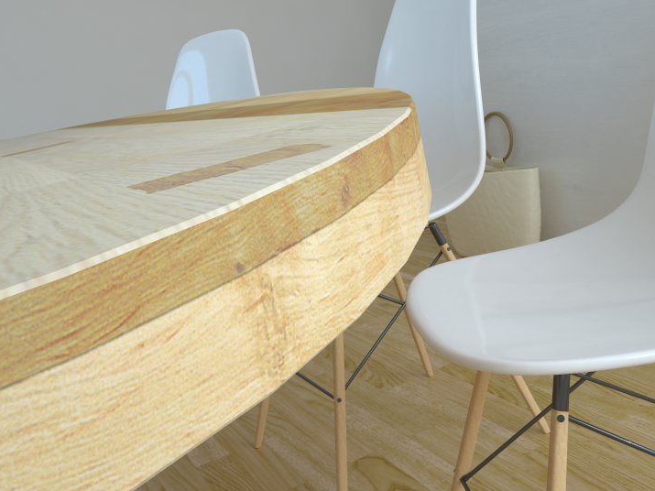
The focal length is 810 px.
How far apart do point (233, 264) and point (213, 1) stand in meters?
4.68

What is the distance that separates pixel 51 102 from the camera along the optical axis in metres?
4.37

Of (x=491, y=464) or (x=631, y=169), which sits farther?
(x=631, y=169)

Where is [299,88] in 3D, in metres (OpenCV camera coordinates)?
(-0.18, -0.97, 4.97)

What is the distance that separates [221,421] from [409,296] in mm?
717

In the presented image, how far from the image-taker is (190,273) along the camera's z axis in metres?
0.25

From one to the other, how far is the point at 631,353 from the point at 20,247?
56 cm

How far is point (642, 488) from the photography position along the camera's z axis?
4.32 feet

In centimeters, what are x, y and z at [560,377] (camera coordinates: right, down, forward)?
(22, 13, 78)

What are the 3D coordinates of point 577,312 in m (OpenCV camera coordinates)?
(0.27, 0.07, 0.88)

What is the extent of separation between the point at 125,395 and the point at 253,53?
4.76 meters

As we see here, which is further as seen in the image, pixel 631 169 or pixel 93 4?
pixel 93 4

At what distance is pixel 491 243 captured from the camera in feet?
8.59

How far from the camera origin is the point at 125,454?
0.23m

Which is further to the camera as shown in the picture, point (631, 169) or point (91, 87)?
point (91, 87)

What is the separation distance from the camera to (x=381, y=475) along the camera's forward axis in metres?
1.52

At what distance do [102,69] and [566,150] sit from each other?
2.93 m

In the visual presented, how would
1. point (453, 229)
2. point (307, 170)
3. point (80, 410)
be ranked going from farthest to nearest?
1. point (453, 229)
2. point (307, 170)
3. point (80, 410)

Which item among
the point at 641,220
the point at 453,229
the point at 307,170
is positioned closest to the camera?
the point at 307,170

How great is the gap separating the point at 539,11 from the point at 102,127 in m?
1.44

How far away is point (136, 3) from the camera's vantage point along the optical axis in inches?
177

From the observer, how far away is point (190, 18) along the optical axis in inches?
182

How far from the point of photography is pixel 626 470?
54.2 inches
